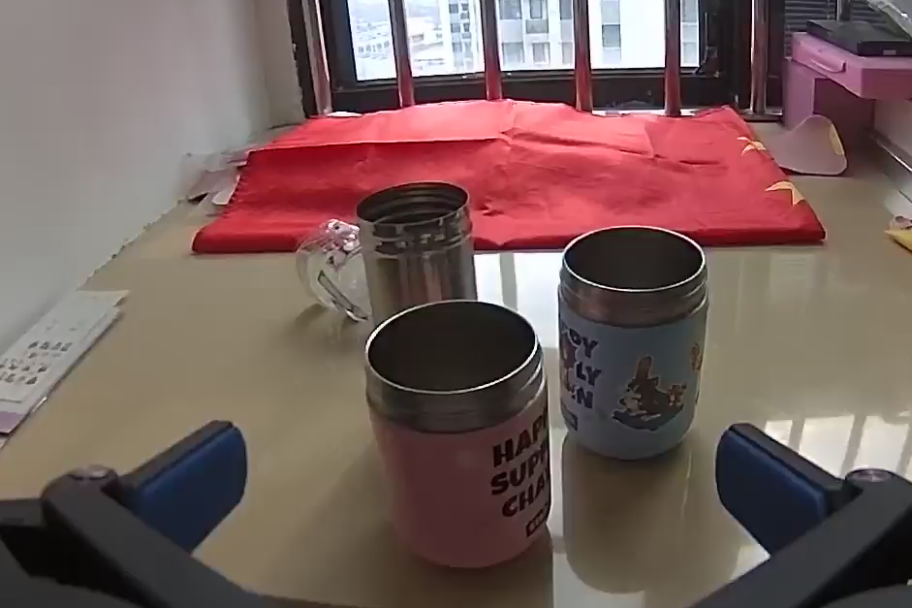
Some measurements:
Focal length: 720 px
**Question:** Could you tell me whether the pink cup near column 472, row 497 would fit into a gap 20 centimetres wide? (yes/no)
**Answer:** yes

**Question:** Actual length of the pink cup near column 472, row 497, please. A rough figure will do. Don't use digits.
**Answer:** thirteen centimetres

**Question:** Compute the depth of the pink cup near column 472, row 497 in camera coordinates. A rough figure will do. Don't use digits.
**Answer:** thirty-one centimetres

